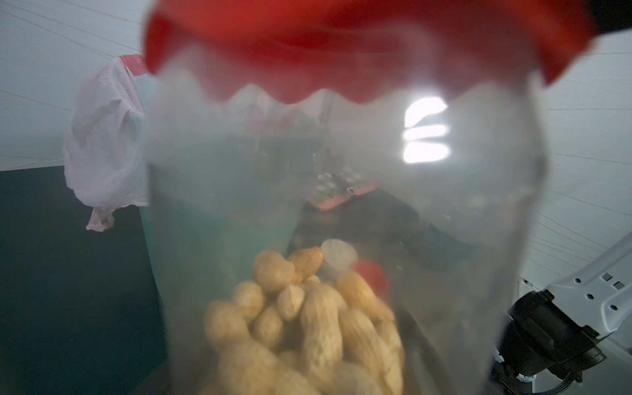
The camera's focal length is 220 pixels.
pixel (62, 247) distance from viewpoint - 0.32m
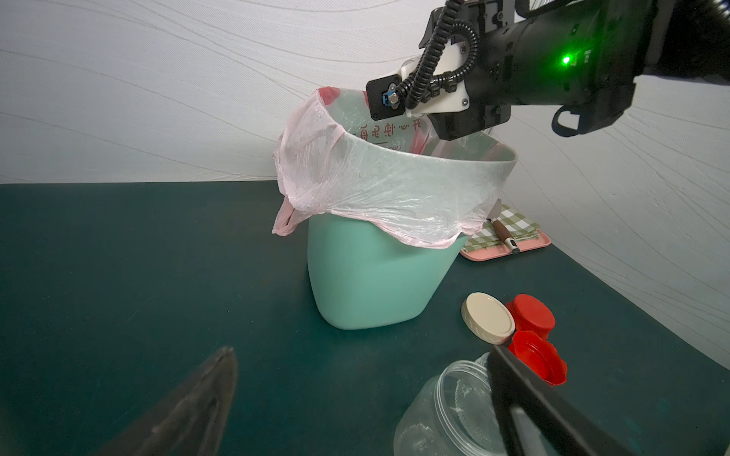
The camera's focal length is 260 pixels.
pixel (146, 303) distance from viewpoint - 0.33m
